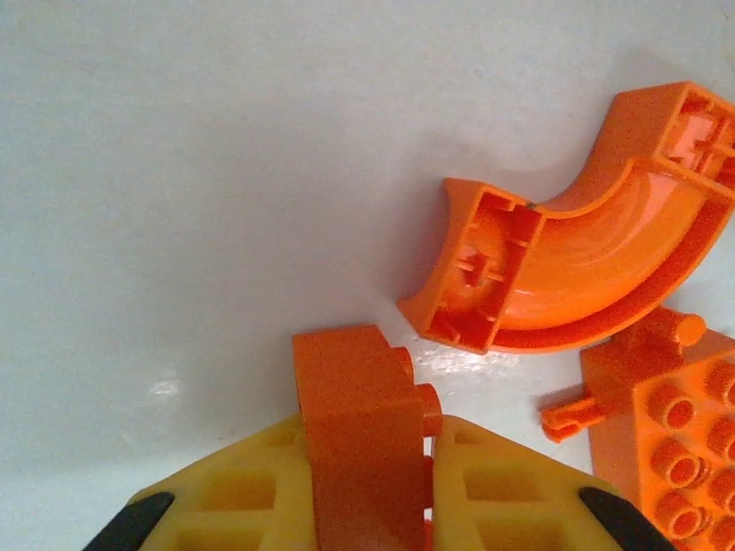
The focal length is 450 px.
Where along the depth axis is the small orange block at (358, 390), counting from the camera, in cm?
7.3 centimetres.

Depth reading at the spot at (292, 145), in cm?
9.1 centimetres.

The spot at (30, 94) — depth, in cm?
8.0 centimetres.

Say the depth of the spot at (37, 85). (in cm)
8.0 centimetres.

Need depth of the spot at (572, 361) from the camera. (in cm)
11.9 centimetres.

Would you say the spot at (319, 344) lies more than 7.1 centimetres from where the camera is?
Yes.

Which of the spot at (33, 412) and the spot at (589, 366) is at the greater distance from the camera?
The spot at (589, 366).

